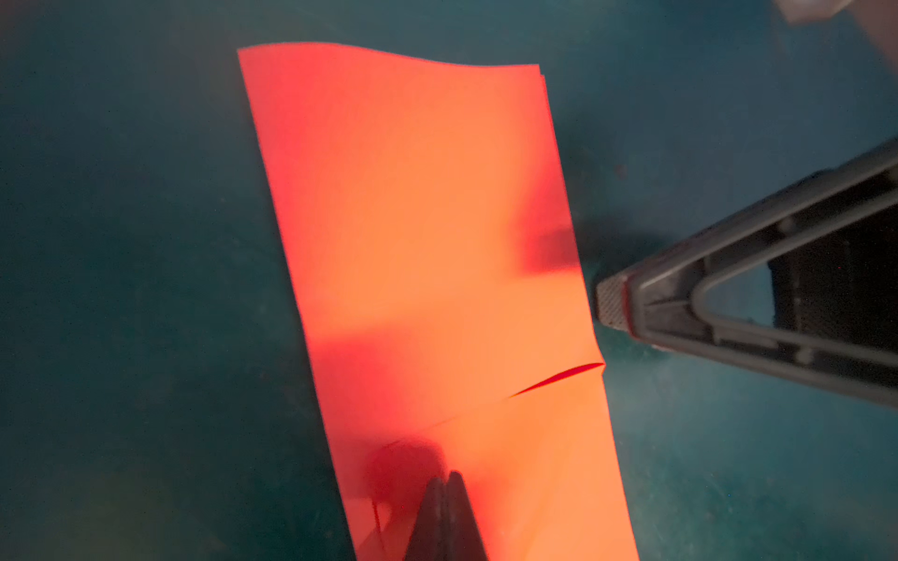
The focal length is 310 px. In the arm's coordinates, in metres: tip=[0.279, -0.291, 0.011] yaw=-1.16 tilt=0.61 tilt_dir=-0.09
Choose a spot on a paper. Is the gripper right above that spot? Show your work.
Paper: at (409, 153)
Going straight down, the gripper lands at: (440, 475)
Offset right in the picture ~ -0.010 m
Offset up in the picture ~ 0.093 m
Picture right, in the arm's axes = (cos(yaw), sin(yaw)) = (cos(-1.16), sin(-1.16)) = (0.399, -0.917)
Picture up, in the arm's axes = (-sin(yaw), cos(yaw)) = (0.917, 0.399)
Move = offset right * picture right + offset up * picture up = -0.010 * (0.399, -0.917) + 0.093 * (0.917, 0.399) = (0.081, 0.046) m
Target = tip + move = (0.279, -0.291) + (0.081, 0.046) = (0.360, -0.245) m
Length of the move = sqrt(0.081**2 + 0.046**2) = 0.093 m
Lined up (within 0.02 m)? 0.093 >= 0.02, so no
